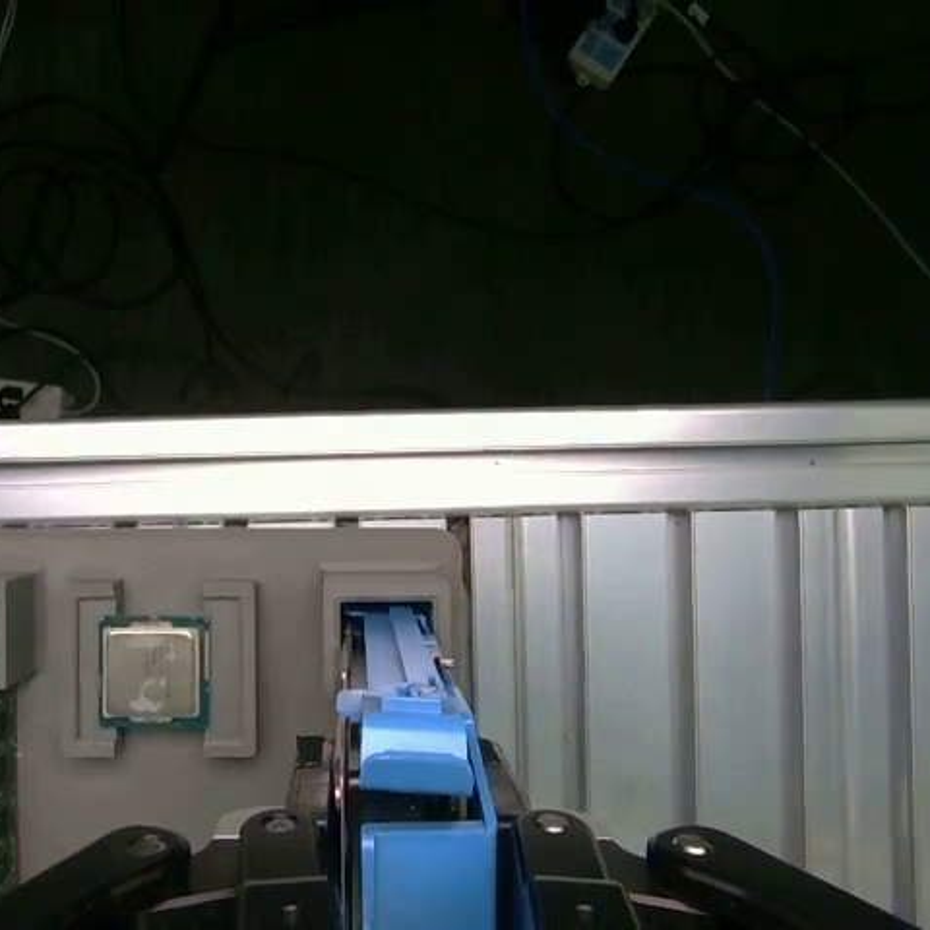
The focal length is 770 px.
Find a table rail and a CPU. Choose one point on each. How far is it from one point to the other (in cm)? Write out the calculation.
Table rail: pixel (359, 467), depth ≈ 28.0 cm
CPU: pixel (150, 671), depth ≈ 25.9 cm
Offset across the image ≈ 9.9 cm
Depth offset = 28.0 − 25.9 = 2.1 cm
Straight-line distance = √(offset across the image² + depth offset²) = √(9.9² + 2.1²) = 10.1 cm
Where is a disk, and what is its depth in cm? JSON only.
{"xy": [407, 744], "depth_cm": 13.2}
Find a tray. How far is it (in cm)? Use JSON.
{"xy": [283, 584], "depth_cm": 27.1}
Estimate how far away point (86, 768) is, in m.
0.270
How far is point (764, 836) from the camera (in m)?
0.280
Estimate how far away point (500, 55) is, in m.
1.128
